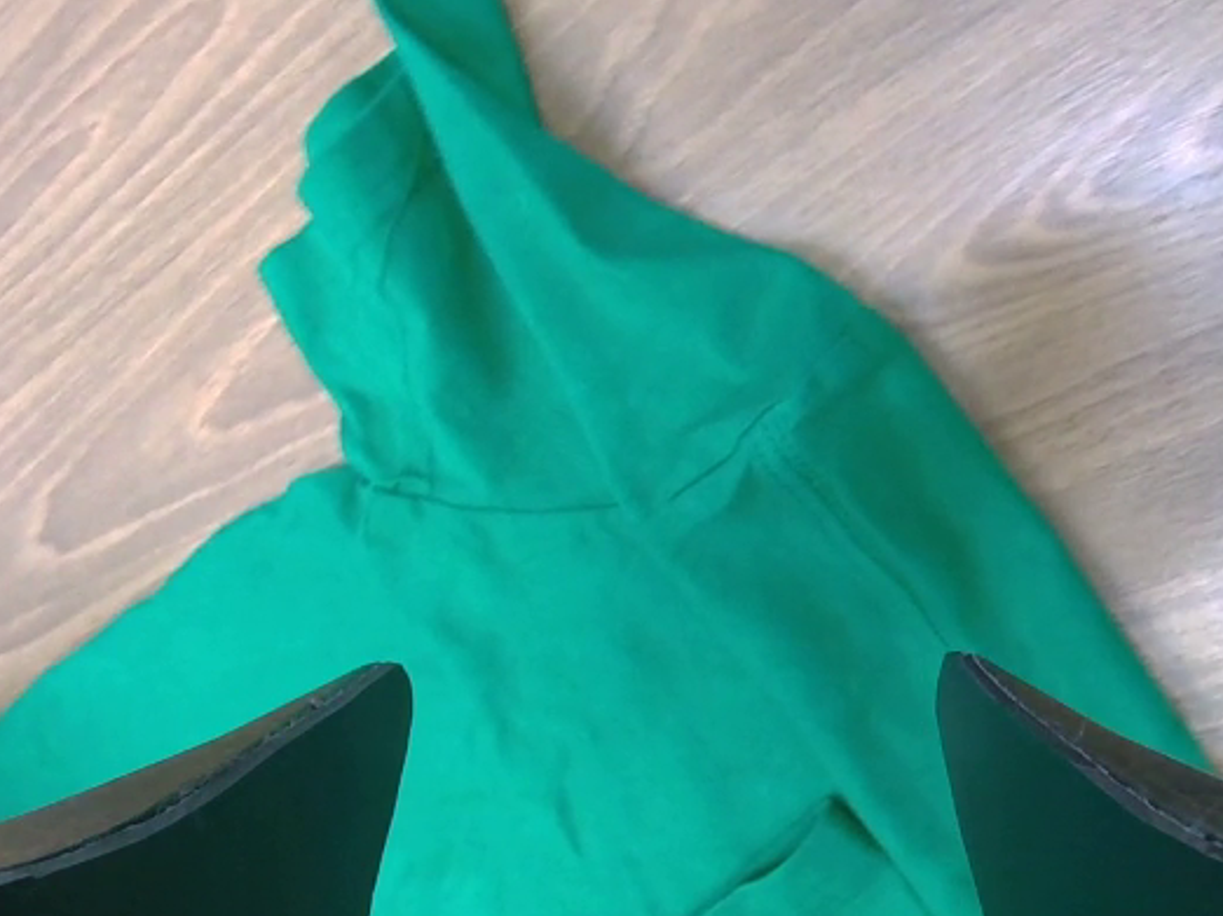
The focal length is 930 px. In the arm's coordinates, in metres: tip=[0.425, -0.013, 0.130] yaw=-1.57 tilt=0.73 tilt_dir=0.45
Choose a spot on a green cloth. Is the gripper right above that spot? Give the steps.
Green cloth: at (668, 528)
Where the gripper would land: (822, 548)
Offset right in the image ~ -0.043 m
Offset up in the image ~ 0.002 m
Image right, in the arm's axes = (cos(yaw), sin(yaw)) = (cos(-1.57), sin(-1.57)) = (0.001, -1.000)
Image up, in the arm's axes = (-sin(yaw), cos(yaw)) = (1.000, 0.001)
Move = offset right * image right + offset up * image up = -0.043 * (0.001, -1.000) + 0.002 * (1.000, 0.001) = (0.002, 0.043) m
New position = tip + move = (0.425, -0.013) + (0.002, 0.043) = (0.427, 0.030) m
Length of the move = sqrt(0.002**2 + 0.043**2) = 0.043 m
Lined up (within 0.02 m)? 0.043 >= 0.02, so no
